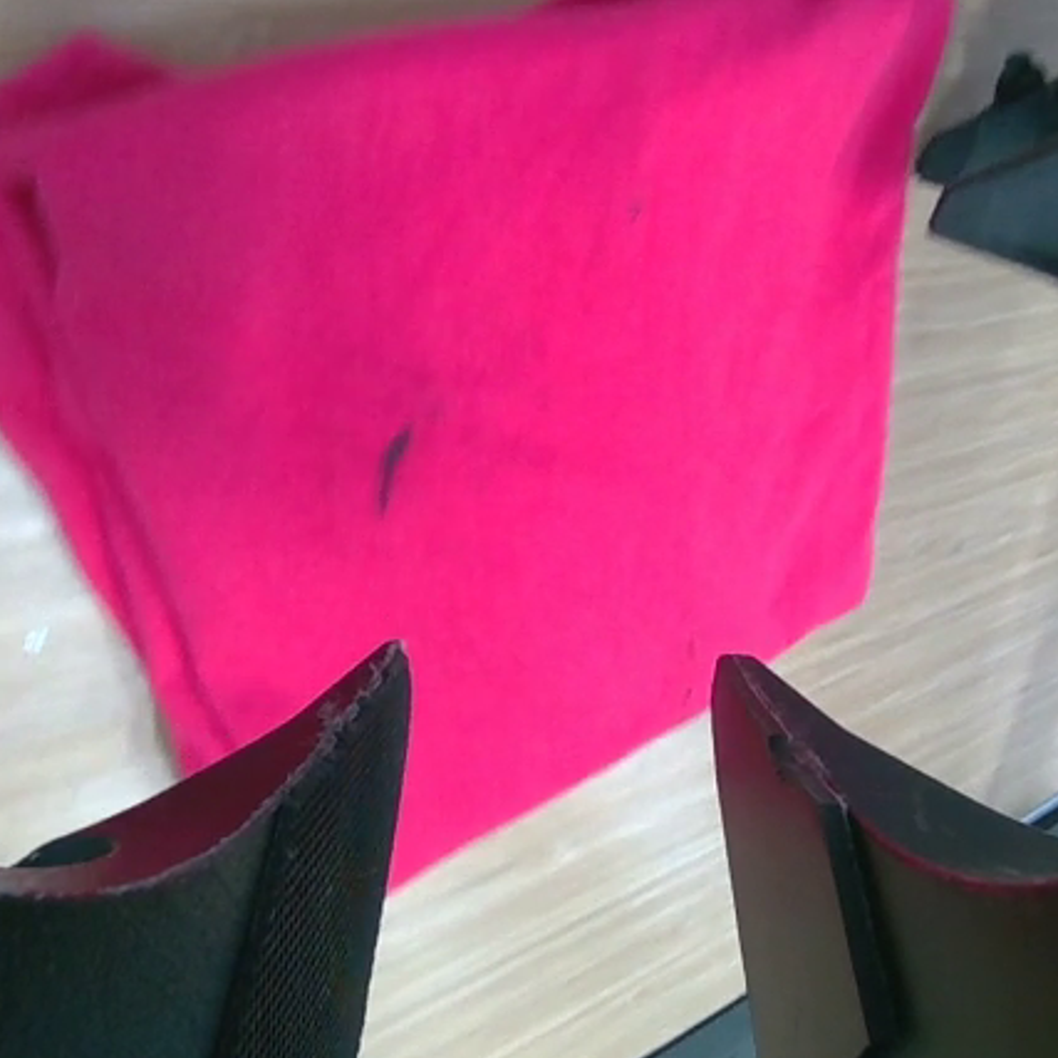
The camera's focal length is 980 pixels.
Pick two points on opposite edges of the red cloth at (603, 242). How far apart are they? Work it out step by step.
Real size ≈ 23.8 cm
Endpoints: (70, 539), (936, 58)
Size in the image = √((936 - 70)² + (539 - 58)²) = 991 px
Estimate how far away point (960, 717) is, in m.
0.51
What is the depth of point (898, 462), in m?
0.37
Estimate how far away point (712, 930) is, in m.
0.45
